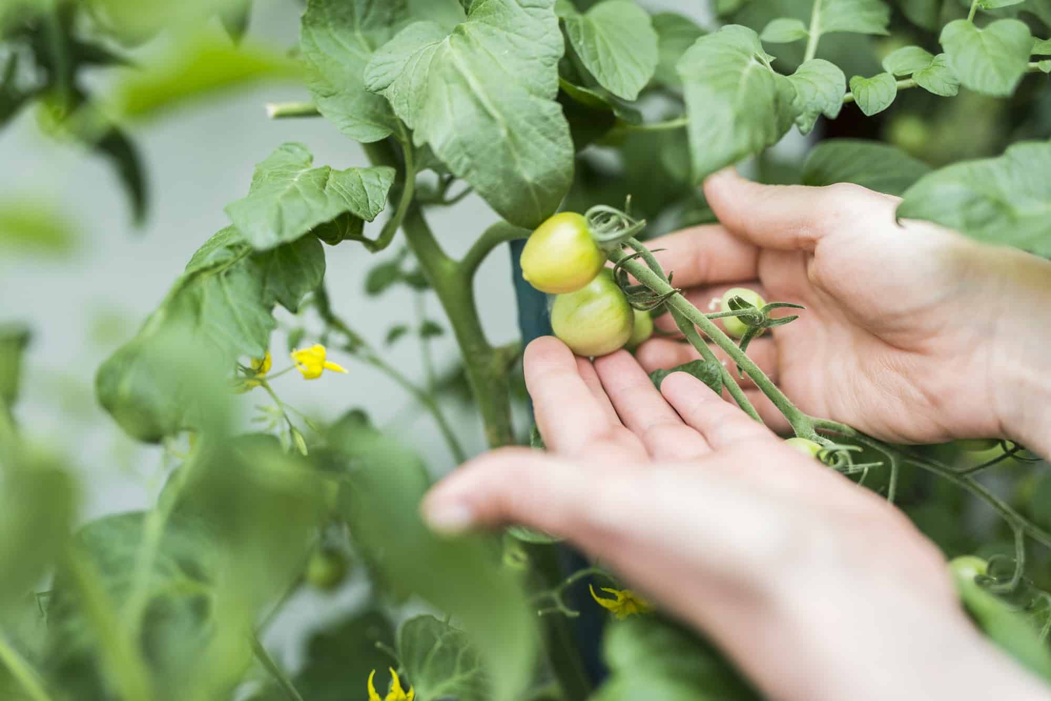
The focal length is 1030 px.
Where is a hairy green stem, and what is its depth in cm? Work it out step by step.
Position in the image: (720, 341)
Endpoints: (615, 251), (816, 436)
Size in pixels = √((816 - 615)² + (436 - 251)²) = 273 px
Real size ≈ 9.3 cm
Distance = focal length · real size / size in pixels = 1030 · 9.3 / 273 = 35.1 cm
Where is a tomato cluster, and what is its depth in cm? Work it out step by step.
Position in the image: (581, 288)
Endpoints: (540, 224), (619, 348)
Size in pixels = √((619 - 540)² + (348 - 224)²) = 147 px
Real size ≈ 5.0 cm
Distance = focal length · real size / size in pixels = 1030 · 5.0 / 147 = 35.0 cm
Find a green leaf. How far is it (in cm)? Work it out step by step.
Position in the image: (433, 558)
Endpoints: (333, 432), (527, 679)
Size in pixels = √((527 - 333)² + (679 - 432)²) = 314 px
Real size ≈ 7.7 cm
Distance = focal length · real size / size in pixels = 1030 · 7.7 / 314 = 25.3 cm
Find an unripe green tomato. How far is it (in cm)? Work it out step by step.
Position in the image: (594, 317)
Endpoints: (557, 336), (626, 299)
Size in pixels = √((626 - 557)² + (336 - 299)²) = 78 px
Real size ≈ 2.7 cm
Distance = focal length · real size / size in pixels = 1030 · 2.7 / 78 = 35.7 cm
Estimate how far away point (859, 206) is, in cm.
35.1
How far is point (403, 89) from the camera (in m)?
0.320
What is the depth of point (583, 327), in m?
0.353
